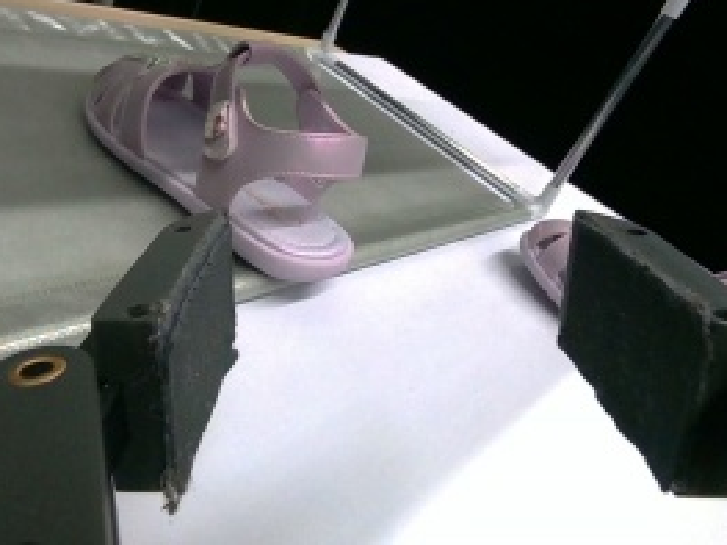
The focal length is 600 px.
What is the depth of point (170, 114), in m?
0.316
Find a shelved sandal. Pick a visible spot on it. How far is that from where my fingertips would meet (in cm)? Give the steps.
Where the fingertips would meet: pixel (402, 247), depth ≈ 11.2 cm
Shelved sandal: pixel (167, 109), depth ≈ 32.0 cm
Forward = object depth − fingertip depth = 32.0 − 11.2 = 20.8 cm
Right of the fingertips ≈ -10.6 cm
Down from the fingertips ≈ -6.1 cm
Distance = √(forward² + right² + down²) = √(20.8² + (-10.6)² + (-6.1)²) = 24.1 cm
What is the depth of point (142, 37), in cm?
42.7
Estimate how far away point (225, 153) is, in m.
0.234
